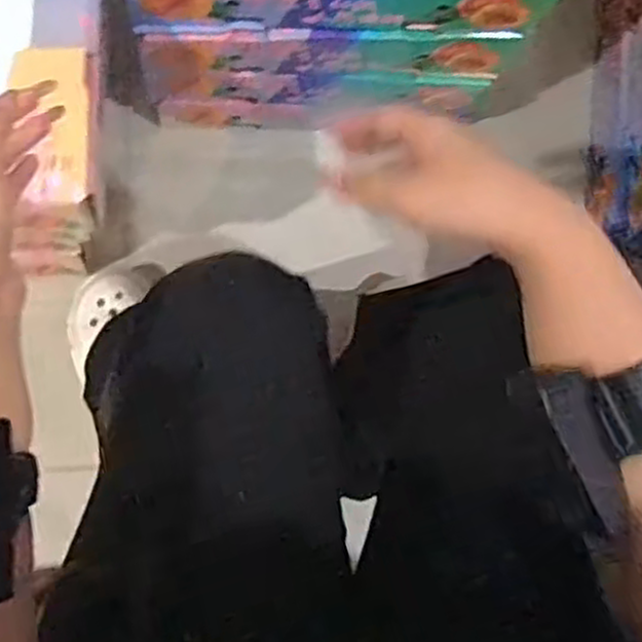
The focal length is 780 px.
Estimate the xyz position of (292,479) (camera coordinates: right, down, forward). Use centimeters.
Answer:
(-1.9, 8.8, 47.9)

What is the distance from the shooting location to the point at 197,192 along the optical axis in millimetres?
974

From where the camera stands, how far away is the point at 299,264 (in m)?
1.00

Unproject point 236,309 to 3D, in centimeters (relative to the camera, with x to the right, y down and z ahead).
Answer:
(-5.4, -0.9, 48.9)

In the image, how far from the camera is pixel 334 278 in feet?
3.33

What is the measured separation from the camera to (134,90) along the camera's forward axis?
3.257ft

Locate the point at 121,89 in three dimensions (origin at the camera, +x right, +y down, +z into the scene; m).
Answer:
(-0.267, -0.308, 0.992)

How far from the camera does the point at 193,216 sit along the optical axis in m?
0.98

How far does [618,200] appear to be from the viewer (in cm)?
97.6

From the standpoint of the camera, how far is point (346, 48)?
77.2 cm

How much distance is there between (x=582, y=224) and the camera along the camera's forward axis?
15.02 inches

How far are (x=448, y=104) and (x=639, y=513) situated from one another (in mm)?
619

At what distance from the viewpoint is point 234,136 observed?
981 mm
